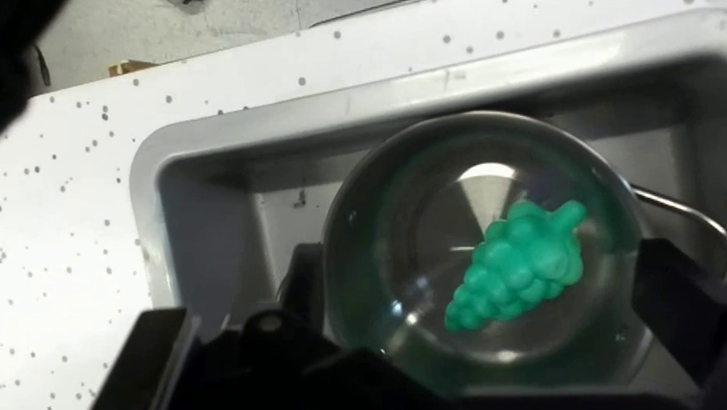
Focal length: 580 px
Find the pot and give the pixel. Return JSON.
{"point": [367, 226]}

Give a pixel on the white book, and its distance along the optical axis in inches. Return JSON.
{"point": null, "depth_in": null}

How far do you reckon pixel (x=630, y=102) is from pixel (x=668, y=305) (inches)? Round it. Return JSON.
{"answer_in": 5}

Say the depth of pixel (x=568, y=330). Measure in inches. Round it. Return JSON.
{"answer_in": 10}

